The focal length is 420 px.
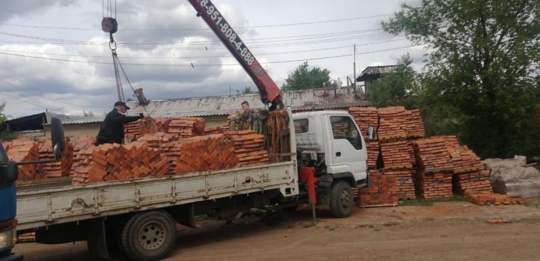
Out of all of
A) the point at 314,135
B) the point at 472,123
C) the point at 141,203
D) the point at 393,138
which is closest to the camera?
the point at 141,203

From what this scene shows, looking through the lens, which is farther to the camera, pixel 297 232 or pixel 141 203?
pixel 297 232

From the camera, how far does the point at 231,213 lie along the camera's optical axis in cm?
823

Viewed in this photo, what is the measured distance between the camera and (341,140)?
32.2 ft

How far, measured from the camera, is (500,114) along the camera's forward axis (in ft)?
48.7

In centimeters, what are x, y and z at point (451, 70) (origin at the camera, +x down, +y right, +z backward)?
(-222, 674, -1574)

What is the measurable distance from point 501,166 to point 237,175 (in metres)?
8.76

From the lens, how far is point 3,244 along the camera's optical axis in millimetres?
4109

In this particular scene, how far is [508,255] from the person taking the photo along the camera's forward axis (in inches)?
251

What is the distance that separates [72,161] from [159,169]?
2259mm

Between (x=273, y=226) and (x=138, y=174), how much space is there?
3.83 metres

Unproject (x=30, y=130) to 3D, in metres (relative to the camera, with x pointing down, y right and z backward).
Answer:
(-0.02, -17.59, -31.12)

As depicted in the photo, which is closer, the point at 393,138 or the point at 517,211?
the point at 517,211

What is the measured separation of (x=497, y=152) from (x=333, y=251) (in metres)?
11.5

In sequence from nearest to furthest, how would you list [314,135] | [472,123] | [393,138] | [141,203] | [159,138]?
[141,203], [159,138], [314,135], [393,138], [472,123]

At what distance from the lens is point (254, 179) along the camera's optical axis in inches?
317

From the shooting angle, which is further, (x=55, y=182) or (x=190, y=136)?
(x=190, y=136)

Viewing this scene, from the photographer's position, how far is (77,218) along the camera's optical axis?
6.07 metres

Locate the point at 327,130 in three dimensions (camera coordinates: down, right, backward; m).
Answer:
(-0.01, 1.29, -9.61)

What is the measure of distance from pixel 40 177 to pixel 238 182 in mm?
3685

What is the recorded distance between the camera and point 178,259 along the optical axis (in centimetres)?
703

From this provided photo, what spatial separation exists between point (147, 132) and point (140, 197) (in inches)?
161

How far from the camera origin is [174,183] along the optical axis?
704 cm
